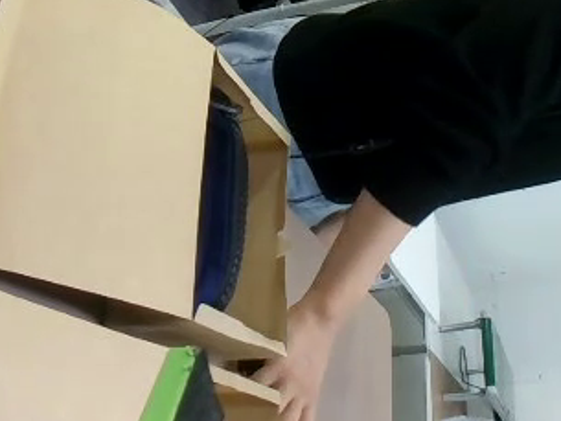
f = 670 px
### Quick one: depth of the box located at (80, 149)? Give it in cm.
45.3 cm

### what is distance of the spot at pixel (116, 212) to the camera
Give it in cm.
45.6 cm

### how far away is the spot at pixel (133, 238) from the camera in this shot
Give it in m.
0.460 m

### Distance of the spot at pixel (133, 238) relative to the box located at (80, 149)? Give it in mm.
72 mm

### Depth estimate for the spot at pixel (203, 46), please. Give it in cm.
55.5 cm

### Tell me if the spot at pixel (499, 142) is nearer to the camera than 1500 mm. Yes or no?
yes

